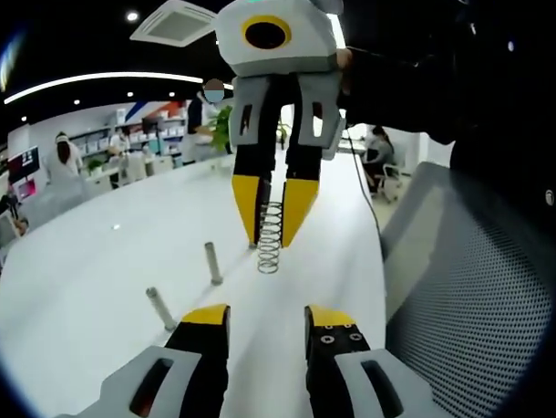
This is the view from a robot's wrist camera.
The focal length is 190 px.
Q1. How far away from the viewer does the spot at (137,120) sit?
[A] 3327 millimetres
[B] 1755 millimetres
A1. [A]

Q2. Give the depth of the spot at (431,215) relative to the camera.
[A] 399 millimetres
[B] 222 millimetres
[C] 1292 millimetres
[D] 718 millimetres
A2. [B]

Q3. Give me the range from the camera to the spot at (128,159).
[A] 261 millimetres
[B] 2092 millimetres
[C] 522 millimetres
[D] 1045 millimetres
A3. [B]

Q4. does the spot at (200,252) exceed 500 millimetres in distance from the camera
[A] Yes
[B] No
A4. [B]

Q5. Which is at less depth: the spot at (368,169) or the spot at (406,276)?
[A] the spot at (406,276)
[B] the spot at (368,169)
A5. [A]

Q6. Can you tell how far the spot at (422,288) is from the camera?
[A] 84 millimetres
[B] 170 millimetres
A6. [B]

